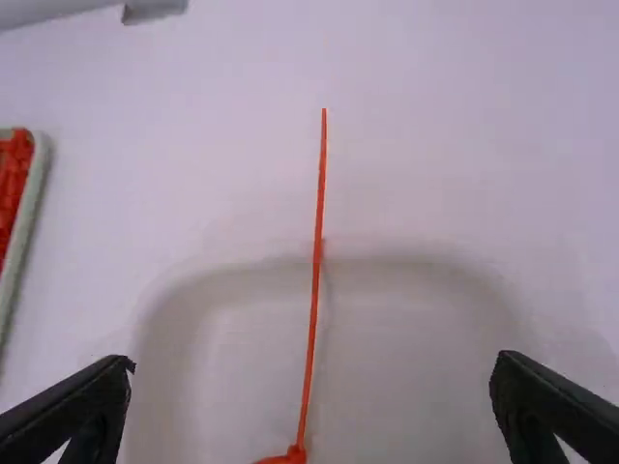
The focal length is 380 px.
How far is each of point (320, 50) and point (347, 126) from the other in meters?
0.070

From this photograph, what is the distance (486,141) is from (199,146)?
188 mm

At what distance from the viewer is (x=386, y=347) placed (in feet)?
0.643

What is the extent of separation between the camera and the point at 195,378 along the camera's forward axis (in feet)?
0.686

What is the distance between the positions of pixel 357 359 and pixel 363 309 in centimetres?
2.6

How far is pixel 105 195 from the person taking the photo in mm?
273

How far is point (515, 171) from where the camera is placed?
0.214 m

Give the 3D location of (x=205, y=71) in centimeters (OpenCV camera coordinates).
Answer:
(-8.2, -12.8, 29.3)

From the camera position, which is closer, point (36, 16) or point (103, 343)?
point (103, 343)

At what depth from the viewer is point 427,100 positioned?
0.241m

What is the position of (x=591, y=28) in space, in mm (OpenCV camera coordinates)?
(174, -129, 233)

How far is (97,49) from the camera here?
13.00 inches

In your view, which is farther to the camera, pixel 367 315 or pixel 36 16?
pixel 36 16

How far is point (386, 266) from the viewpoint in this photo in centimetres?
19.0

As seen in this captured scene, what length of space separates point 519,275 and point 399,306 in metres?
0.064

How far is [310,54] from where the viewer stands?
275 millimetres

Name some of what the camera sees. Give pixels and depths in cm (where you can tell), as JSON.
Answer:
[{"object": "red cable tie", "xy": [315, 291]}, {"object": "tray", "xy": [27, 217], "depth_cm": 27.2}]
